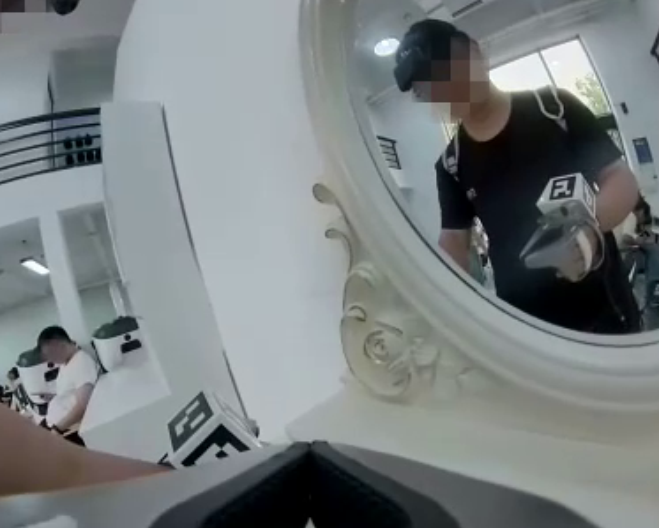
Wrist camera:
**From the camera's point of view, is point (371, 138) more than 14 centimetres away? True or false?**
true

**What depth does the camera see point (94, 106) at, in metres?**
2.746 metres

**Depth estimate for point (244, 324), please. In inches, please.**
29.8 inches

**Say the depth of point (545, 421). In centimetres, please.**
20.0 centimetres

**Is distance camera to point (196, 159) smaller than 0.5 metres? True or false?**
false

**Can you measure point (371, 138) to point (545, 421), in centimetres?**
37.1 centimetres

